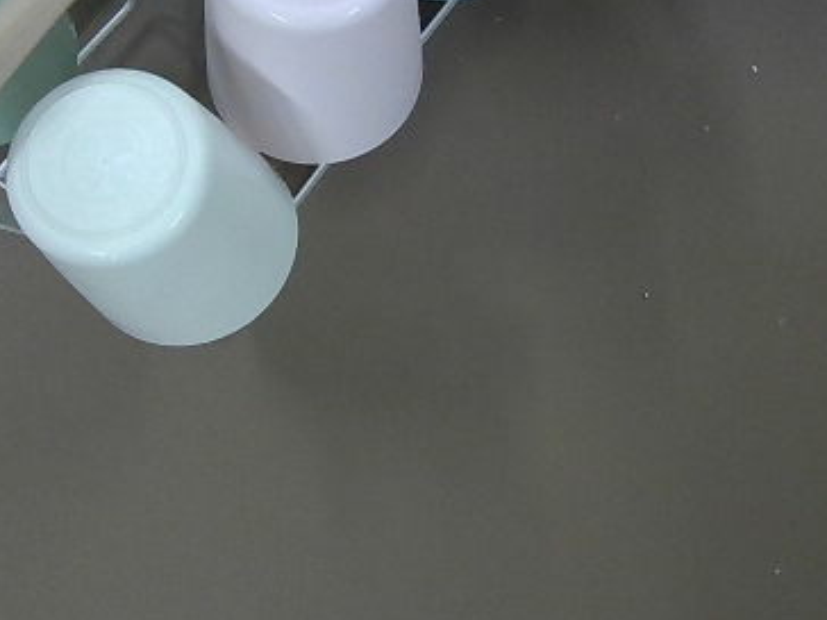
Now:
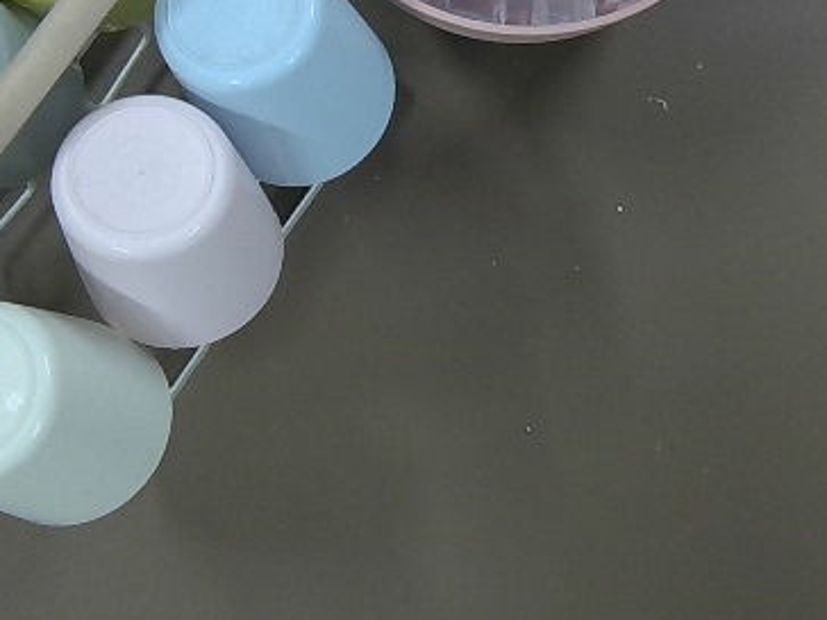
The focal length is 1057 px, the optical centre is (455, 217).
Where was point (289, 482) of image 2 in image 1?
[391, 334]
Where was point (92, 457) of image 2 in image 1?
[229, 256]
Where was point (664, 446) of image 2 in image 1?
[788, 320]
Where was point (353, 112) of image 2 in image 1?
out of view
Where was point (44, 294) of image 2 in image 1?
hidden
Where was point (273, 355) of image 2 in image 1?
[380, 200]
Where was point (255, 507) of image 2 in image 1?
[354, 358]
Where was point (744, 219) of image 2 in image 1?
out of view
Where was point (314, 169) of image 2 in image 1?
out of view
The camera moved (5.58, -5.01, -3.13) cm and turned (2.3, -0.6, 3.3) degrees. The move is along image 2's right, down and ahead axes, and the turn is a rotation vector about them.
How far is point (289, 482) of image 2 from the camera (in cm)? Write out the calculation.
Match in image 1: (391, 334)
Lens distortion: small
With the camera's turn undone = (391, 334) rotated by (-2.3, 0.6, -3.3) degrees = (410, 380)
Shift in x = 410 - 289 = 121 px
Pixels from centre = 410 - 455 = -45 px
Depth = (focal length × move right - pixels from centre × move ahead) / shift = (1057 × 5.58 - (-45) × (-3.13)) / 121 = (5898.06 - 140.85) / 121 = 5757.21 / 121 = 47.6 cm
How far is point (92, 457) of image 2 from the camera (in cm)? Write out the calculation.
Match in image 1: (229, 256)
Lens distortion: small
With the camera's turn undone = (229, 256) rotated by (-2.3, 0.6, -3.3) degrees = (244, 311)
Shift in x = 244 - 92 = 152 px
Pixels from centre = 244 - 455 = -211 px
Depth = (focal length × move right - pixels from centre × move ahead) / shift = (1057 × 5.58 - (-211) × (-3.13)) / 152 = (5898.06 - 660.43) / 152 = 5237.63 / 152 = 34.5 cm
